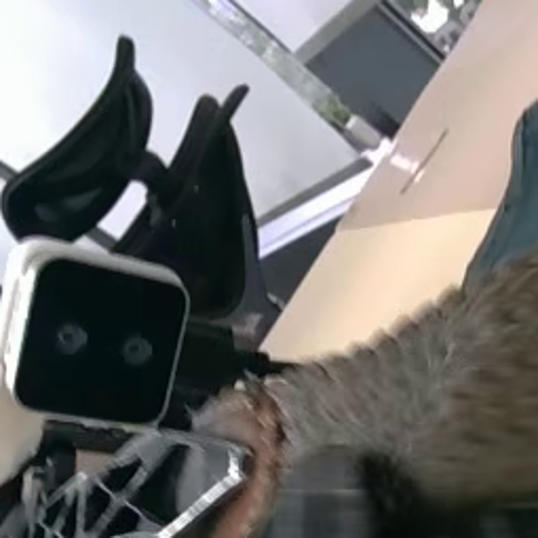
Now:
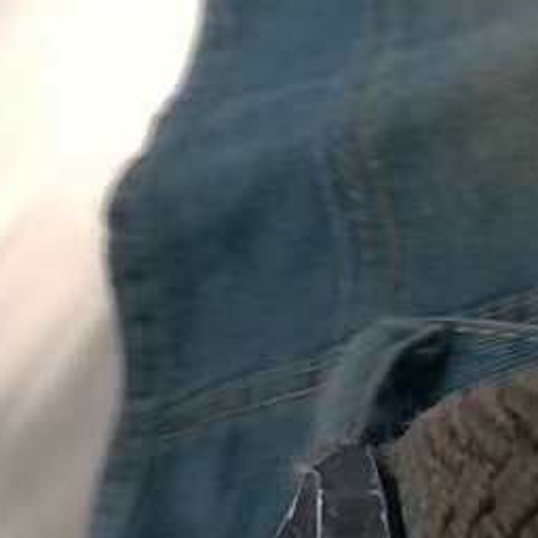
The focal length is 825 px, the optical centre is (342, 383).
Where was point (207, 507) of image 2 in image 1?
out of view
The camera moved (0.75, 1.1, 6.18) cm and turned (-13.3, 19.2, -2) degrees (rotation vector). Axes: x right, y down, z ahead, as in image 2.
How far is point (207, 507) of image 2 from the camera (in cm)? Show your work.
Match in image 1: out of view, so can't triangulate
Depth ≈ 19.1 cm
